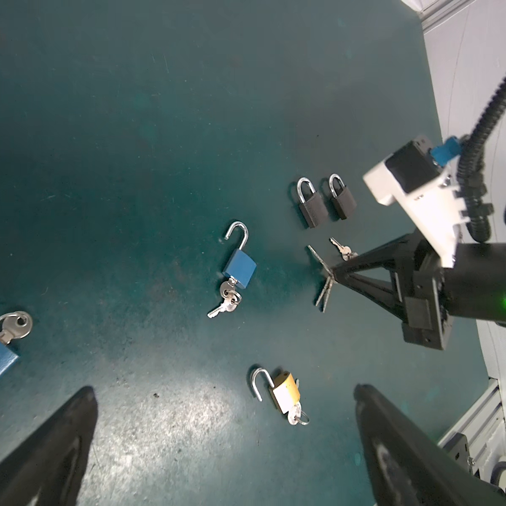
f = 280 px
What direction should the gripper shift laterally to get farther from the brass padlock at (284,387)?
left

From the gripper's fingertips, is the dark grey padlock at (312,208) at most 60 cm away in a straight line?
yes

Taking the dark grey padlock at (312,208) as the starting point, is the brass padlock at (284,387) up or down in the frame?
down

